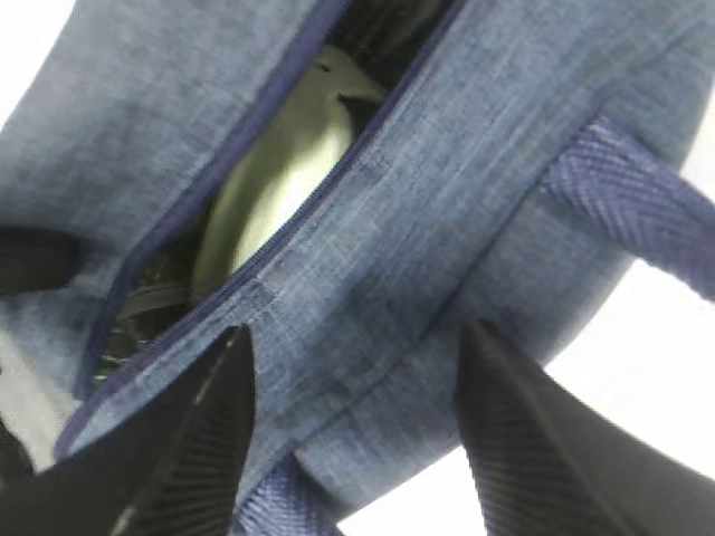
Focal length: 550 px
How far would I have to move to get from the handle at x=636, y=211 to the spot at x=622, y=442 in a straight line (inches)? Leave out the unit. Answer: 2.2
i need the depth for the handle at x=636, y=211
Give it in inches. Leave out the unit. Answer: 4.5
What's the range from the camera to the spot at x=182, y=465 (inches)? Leave out the unit. Answer: 2.9
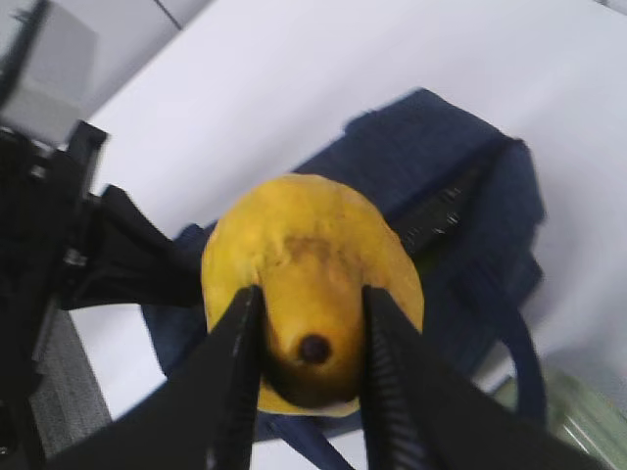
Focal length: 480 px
How far would I have to move to get from the navy lunch bag at x=459, y=167 to the pear at x=309, y=263 in a straight line (inches)? Leave out the unit. Answer: 7.1
i need the depth for the navy lunch bag at x=459, y=167
Give it in inches. Leave out the unit. Answer: 10.4
What's the range from the camera to the pear at x=309, y=263 (inches)? Leave out the unit. Answer: 4.3
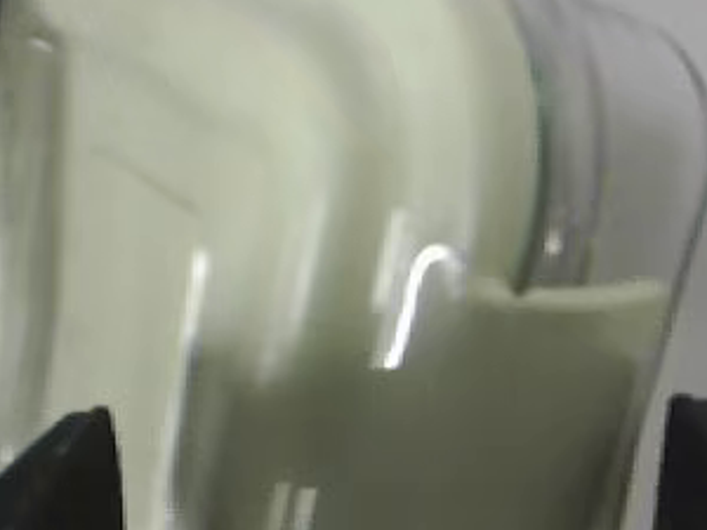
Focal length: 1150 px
How far would I have to move to get from the box at x=324, y=297 to the spot at x=517, y=180 in a straight line (inches)? Leave out the unit. Answer: 0.8
i need the depth for the box at x=324, y=297
Give it in inches. Leave out the unit. Answer: 4.1
What's the range from the camera to the spot at x=623, y=20 (inches)? Leave out the unit. Answer: 5.8
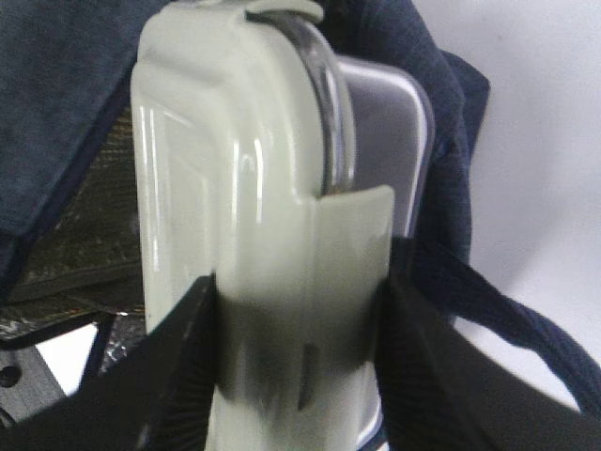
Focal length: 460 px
How far would I have to move to get from the box at x=234, y=188 to the spot at x=417, y=321 in a straight line (inches)? Leave out the unit. Answer: 1.8
i need the depth for the box at x=234, y=188
Give it in inches. Leave out the unit. Answer: 3.7
What's the range from the camera to the spot at x=248, y=413 (inches)? Leave out the unit. Answer: 4.3
